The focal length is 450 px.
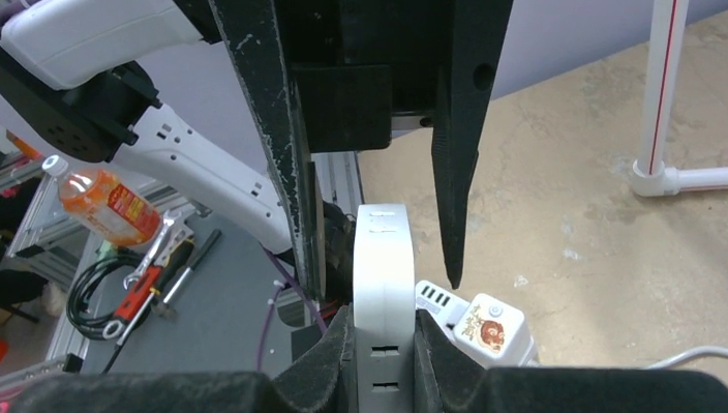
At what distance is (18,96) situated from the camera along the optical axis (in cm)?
37.6

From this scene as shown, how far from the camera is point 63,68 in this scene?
0.353 m

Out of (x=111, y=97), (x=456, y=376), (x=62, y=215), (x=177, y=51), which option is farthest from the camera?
(x=62, y=215)

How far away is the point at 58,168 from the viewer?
72.7cm

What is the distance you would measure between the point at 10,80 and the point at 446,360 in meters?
0.417

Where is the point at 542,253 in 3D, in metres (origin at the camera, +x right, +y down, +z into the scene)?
(0.223, 0.058, 0.546)

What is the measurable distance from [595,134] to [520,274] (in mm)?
243

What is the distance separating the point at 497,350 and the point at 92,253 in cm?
80.0

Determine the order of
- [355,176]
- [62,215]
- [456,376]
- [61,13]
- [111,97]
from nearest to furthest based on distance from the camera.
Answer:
[456,376] < [61,13] < [111,97] < [355,176] < [62,215]

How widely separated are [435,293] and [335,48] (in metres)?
0.415

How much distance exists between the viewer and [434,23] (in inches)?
6.36

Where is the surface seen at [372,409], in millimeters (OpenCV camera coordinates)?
(3, 57, 125)

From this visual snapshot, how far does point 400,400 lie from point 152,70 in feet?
2.284

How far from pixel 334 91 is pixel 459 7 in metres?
0.058

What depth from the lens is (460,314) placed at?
1.659ft

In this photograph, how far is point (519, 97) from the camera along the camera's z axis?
2.363 ft

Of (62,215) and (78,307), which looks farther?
(62,215)

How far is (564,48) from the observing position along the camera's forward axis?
72.3 cm

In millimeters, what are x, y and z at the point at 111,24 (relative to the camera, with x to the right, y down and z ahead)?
(-166, -120, 309)

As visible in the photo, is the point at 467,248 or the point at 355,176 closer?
the point at 467,248

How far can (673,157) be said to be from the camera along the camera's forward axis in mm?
550

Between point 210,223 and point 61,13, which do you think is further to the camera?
point 210,223

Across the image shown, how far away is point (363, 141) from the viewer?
201mm
